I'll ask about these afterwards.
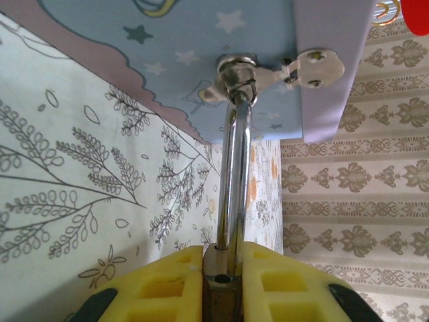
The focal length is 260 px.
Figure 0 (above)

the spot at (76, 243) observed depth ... 7.1 centimeters
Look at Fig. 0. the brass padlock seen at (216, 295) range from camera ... 6.9 centimeters
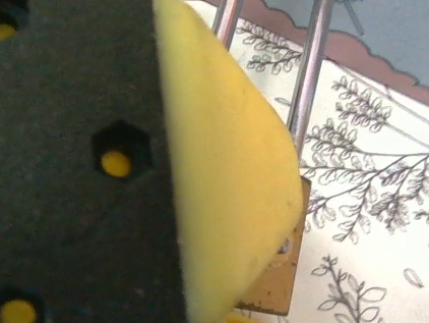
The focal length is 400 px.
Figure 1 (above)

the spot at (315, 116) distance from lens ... 11.8 centimeters
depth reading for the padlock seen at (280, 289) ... 6.8 centimeters
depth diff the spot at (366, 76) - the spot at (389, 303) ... 2.3 centimeters
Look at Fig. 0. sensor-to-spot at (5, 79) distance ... 5.6 centimeters
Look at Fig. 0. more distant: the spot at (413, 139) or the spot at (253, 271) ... the spot at (413, 139)
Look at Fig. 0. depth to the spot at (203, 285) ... 7.2 centimeters
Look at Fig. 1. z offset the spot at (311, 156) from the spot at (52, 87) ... 7.9 centimeters
